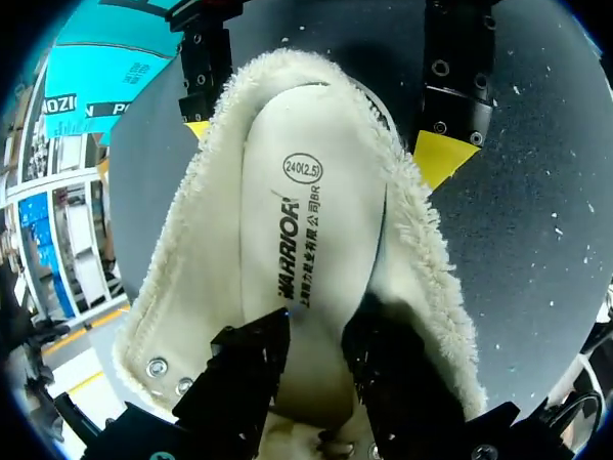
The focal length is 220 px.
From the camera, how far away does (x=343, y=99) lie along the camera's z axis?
2.63 inches

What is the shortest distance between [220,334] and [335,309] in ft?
0.173

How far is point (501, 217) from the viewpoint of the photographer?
70mm

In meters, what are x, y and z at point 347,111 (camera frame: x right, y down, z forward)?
(0.014, -0.041, 0.066)

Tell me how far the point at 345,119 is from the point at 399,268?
0.187 ft

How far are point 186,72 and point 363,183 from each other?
96 mm

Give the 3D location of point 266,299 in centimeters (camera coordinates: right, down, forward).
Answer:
(-2.1, 3.7, 10.9)

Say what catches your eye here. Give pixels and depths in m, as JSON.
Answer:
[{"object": "insole", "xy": [310, 218], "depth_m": 0.092}]

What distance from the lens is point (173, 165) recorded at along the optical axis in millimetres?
157

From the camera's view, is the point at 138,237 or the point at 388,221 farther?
the point at 138,237

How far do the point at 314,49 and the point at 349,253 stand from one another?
110 mm

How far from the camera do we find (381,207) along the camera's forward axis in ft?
0.250

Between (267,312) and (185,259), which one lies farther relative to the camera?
(267,312)

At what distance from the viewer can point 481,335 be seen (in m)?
0.081

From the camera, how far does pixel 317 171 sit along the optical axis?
8.5 centimetres

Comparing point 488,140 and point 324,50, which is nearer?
point 488,140

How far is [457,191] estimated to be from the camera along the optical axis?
0.256ft

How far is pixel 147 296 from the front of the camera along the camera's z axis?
0.057 meters
